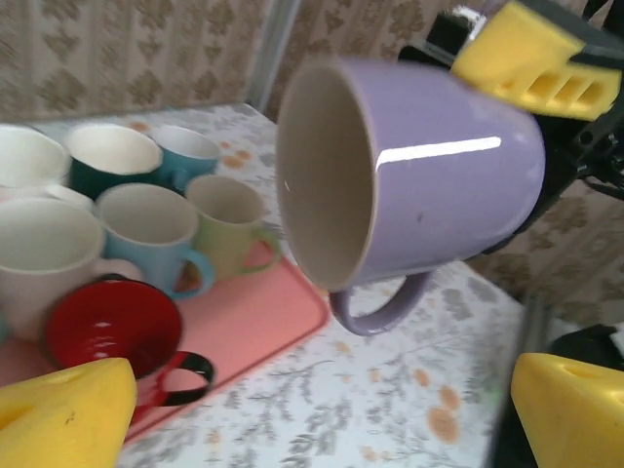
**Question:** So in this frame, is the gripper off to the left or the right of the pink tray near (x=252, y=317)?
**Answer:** right

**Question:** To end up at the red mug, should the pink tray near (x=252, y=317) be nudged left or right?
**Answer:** left

